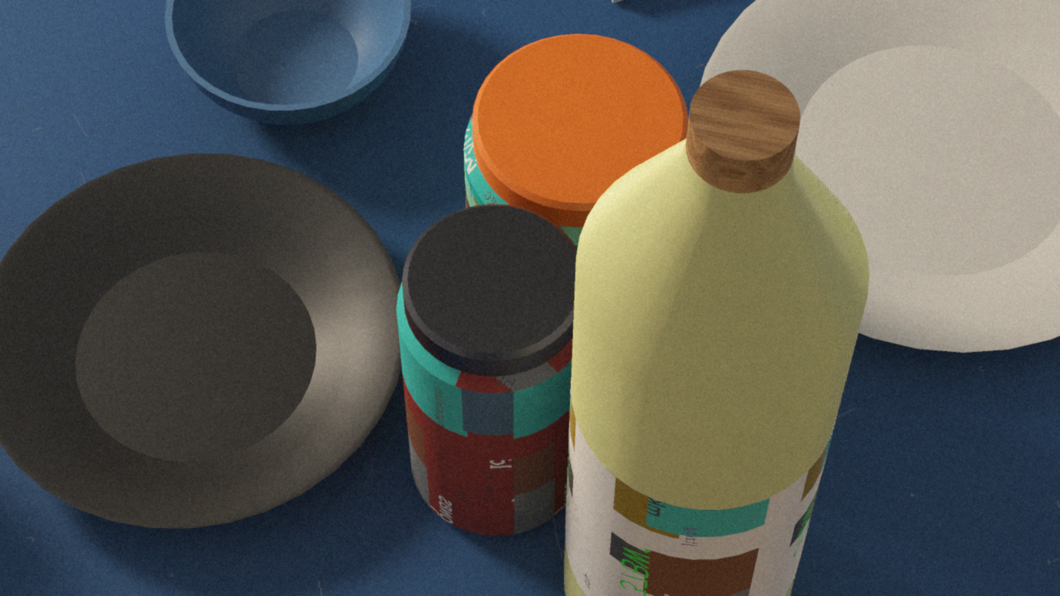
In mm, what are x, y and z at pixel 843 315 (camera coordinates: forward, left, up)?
(656, -92, -5)

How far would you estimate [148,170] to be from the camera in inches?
37.17

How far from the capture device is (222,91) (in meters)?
0.976

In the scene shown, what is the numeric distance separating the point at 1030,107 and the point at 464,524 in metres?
0.319

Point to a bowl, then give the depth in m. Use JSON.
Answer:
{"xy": [287, 53], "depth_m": 0.997}

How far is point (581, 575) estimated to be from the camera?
819 millimetres

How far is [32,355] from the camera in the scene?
35.82 inches

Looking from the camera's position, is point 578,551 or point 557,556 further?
point 557,556

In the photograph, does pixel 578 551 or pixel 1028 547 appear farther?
pixel 1028 547

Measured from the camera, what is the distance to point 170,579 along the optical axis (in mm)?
872

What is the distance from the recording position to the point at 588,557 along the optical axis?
79.6 cm

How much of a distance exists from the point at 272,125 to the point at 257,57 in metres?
0.035

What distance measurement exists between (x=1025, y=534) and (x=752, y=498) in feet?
0.693

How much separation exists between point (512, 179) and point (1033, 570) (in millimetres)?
260

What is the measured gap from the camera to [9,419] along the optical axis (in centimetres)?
88.6

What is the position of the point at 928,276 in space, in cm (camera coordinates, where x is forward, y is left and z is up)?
(93.8, -16.7, 0.9)

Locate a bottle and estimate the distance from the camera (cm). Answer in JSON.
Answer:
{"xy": [709, 356], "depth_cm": 64.5}

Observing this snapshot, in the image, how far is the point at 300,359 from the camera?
0.918m

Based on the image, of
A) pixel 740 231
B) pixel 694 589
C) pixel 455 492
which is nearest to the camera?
pixel 740 231
